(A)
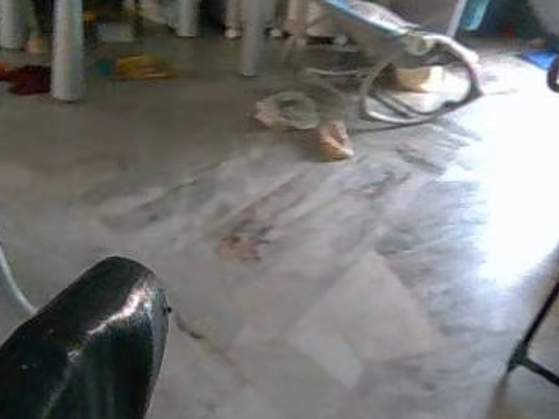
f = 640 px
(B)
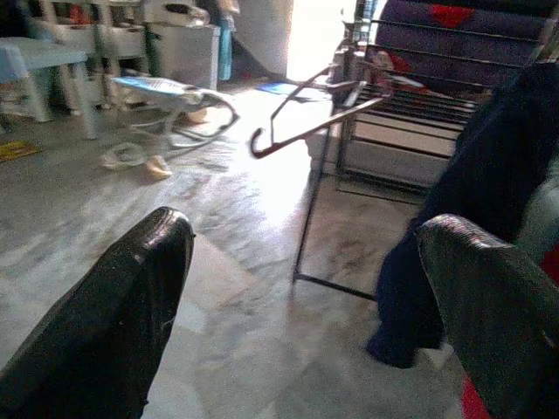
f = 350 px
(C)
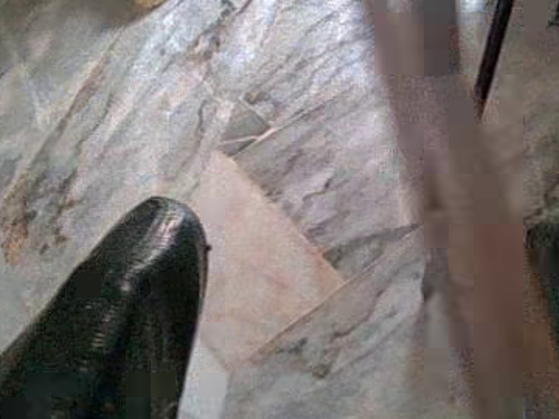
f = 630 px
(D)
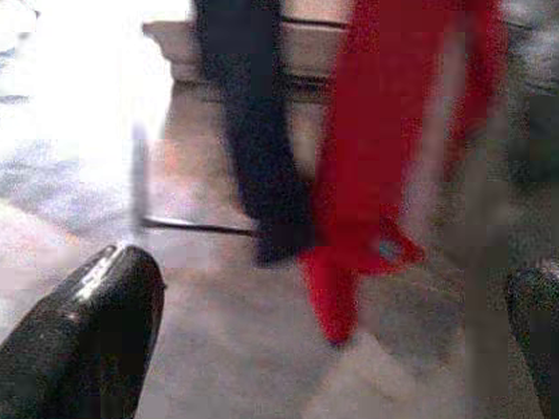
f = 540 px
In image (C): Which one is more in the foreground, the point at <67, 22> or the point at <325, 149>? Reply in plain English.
The point at <325, 149> sits closer.

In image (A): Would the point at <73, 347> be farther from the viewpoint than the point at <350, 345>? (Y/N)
N

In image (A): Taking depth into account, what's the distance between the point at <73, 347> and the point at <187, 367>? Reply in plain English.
I'd say 999 mm.

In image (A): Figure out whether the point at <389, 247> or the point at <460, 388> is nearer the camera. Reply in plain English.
The point at <460, 388> is in front.

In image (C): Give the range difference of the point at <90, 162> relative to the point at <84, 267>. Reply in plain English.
It's 945 mm farther away.

